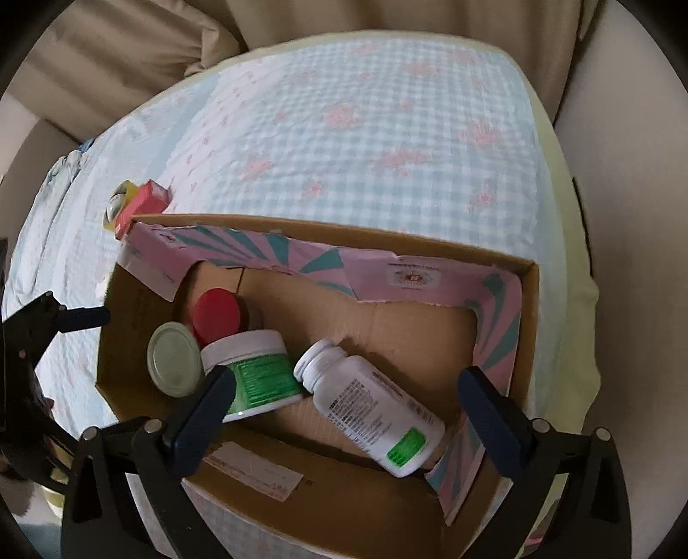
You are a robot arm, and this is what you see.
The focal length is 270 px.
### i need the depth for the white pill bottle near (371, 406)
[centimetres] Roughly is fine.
15cm

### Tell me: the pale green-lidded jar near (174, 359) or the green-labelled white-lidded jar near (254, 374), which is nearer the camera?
the green-labelled white-lidded jar

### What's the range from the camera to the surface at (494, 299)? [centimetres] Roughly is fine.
14cm

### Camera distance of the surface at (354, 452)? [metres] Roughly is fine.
0.19m

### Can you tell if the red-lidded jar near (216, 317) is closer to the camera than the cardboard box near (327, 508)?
nope

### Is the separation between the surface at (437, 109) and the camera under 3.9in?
nope

